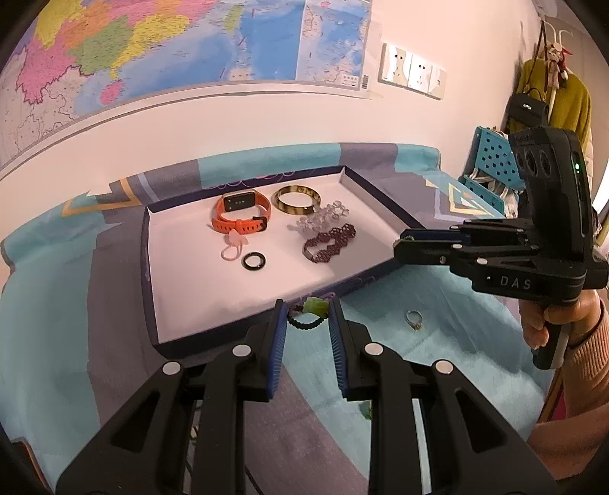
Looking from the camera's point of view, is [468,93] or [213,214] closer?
[213,214]

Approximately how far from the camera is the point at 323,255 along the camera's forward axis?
0.799 ft

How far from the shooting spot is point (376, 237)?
11.05 inches

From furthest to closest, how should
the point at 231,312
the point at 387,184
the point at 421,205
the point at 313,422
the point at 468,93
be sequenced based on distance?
1. the point at 468,93
2. the point at 387,184
3. the point at 421,205
4. the point at 231,312
5. the point at 313,422

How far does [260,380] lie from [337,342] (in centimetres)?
3.4

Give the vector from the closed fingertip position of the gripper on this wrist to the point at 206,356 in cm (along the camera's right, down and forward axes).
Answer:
(-7.6, 5.0, 2.3)

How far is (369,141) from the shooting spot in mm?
451

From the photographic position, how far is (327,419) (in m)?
0.130

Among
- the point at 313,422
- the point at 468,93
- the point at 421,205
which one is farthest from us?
the point at 468,93

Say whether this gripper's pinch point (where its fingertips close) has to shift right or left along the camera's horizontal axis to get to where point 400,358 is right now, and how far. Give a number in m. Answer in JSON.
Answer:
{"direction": "right", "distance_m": 0.034}

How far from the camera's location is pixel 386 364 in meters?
0.069

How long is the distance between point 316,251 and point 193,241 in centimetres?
13.7

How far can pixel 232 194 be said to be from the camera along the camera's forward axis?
0.271m

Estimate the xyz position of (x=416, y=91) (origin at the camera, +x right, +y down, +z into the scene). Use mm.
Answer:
(259, -362, 415)

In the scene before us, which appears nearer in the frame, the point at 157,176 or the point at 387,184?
the point at 157,176

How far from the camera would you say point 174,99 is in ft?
0.773

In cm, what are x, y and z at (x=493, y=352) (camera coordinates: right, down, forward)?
(19.7, 11.2, 16.7)

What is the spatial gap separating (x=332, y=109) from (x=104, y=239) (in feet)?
1.359

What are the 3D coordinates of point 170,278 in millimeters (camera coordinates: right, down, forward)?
(-131, 32, 199)

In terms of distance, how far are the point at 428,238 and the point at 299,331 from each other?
5.09 inches

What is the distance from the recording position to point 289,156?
369 mm

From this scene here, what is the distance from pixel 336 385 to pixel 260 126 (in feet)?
1.164

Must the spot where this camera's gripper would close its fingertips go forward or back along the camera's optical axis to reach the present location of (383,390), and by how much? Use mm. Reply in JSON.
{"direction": "back", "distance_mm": 73}

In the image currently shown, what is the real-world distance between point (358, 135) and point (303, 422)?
0.472m

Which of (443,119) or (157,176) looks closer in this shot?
(157,176)

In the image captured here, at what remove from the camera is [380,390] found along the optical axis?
59 millimetres

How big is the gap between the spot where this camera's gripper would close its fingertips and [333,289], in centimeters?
6.3
